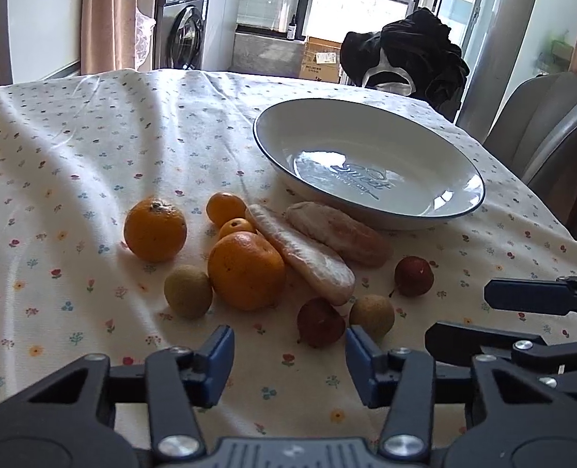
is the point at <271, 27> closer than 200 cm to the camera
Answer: No.
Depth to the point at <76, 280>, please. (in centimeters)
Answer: It's roughly 20.3 cm from the lens.
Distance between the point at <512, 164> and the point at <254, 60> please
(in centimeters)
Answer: About 222.3 cm.
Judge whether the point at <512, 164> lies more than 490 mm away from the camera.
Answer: Yes.
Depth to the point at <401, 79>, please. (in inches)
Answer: 46.6 in or so.
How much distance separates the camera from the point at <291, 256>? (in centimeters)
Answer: 20.7 cm.
